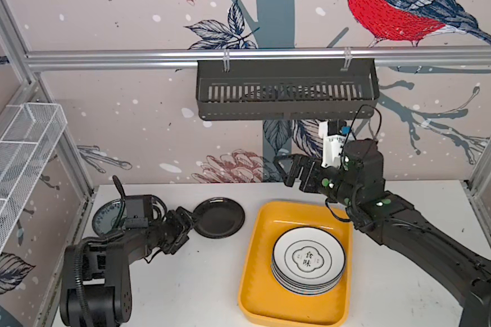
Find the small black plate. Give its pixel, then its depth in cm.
(216, 217), 113.4 cm
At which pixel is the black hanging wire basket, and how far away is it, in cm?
(228, 89), 95.2 cm
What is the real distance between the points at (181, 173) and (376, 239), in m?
0.737
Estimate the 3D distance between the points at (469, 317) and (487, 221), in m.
0.805
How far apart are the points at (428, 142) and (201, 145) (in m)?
0.647
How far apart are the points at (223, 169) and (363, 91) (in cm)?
47.4
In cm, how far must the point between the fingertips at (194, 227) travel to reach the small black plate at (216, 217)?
7.3
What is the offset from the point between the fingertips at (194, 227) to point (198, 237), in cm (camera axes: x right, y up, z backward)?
1.0, -2.7, -0.3
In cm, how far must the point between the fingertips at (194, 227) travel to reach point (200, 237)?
3.0
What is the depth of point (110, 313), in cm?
60.6
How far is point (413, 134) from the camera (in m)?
1.144
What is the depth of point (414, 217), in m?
0.649
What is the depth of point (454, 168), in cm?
121.4
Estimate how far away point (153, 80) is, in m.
1.017
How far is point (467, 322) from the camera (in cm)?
52.1
